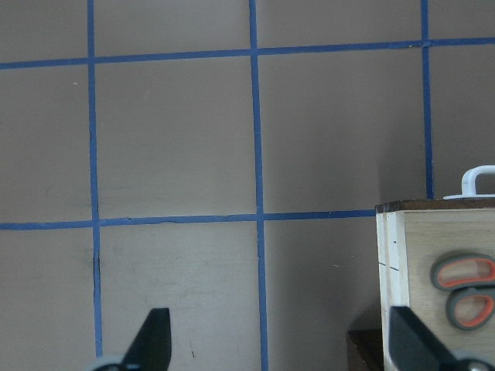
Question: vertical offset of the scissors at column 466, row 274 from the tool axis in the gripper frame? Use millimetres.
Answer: Down: 62 mm

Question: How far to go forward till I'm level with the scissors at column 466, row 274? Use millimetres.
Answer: 221 mm

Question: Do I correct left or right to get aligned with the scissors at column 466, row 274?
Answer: Right

